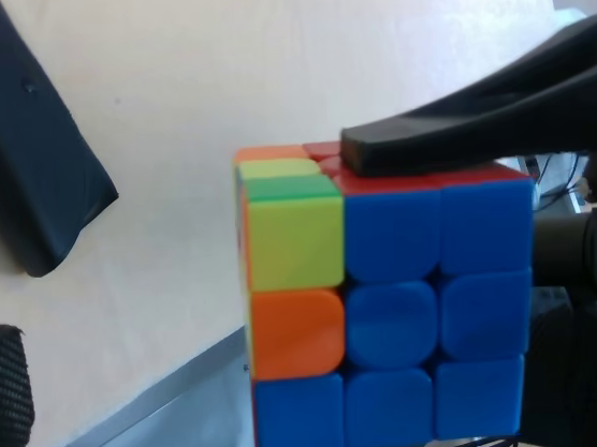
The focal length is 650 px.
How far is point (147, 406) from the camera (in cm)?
57.9
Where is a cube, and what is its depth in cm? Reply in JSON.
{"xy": [404, 317], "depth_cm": 13.0}
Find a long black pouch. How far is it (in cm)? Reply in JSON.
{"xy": [17, 135], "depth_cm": 33.8}
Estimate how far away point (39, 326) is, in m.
0.38
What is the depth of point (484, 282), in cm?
13.0
